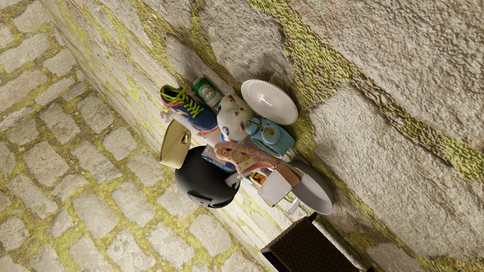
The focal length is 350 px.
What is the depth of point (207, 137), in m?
1.19
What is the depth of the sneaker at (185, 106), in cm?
109.5
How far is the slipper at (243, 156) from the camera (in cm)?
100.6
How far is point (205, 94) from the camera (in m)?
1.07
